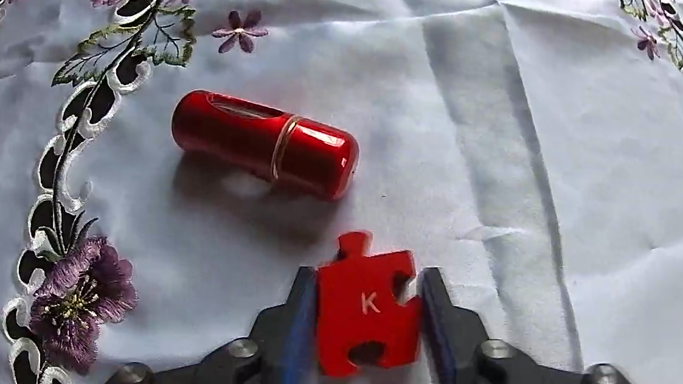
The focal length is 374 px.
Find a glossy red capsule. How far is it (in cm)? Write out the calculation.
Location: (263, 145)
Opposite edges: (253, 174), (274, 108)
Apparent span = sqrt((274 - 253)^2 + (174 - 108)^2) = 69 px
Physical span: about 2.5 cm
Distance = focal length * physical span / apparent span = 374 * 2.5 / 69 = 13.6 cm
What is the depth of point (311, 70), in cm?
16.2
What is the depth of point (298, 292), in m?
0.103
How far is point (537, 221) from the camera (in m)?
0.140
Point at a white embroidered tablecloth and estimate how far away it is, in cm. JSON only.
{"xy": [497, 130], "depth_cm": 15.5}
